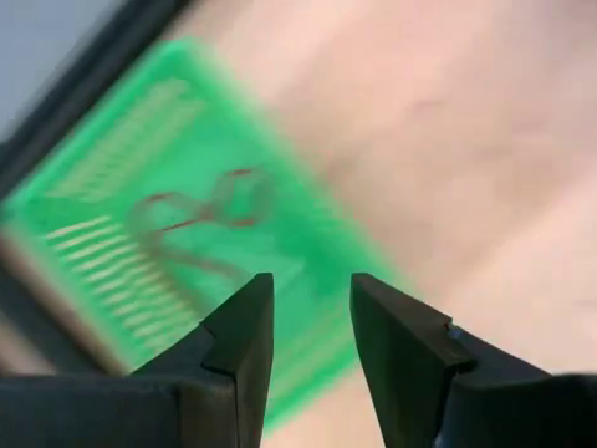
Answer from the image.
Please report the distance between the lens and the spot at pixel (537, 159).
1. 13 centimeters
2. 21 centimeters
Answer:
2. 21 centimeters
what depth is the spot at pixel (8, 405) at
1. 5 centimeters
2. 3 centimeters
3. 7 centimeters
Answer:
2. 3 centimeters
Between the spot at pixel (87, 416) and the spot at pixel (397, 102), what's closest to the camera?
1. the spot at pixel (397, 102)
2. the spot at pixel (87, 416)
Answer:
2. the spot at pixel (87, 416)
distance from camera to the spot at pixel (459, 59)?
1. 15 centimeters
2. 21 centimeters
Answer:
2. 21 centimeters
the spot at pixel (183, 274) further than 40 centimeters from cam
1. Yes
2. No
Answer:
2. No
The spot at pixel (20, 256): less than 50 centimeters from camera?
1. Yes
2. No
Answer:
1. Yes
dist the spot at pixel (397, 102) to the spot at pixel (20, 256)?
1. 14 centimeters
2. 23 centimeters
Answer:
2. 23 centimeters
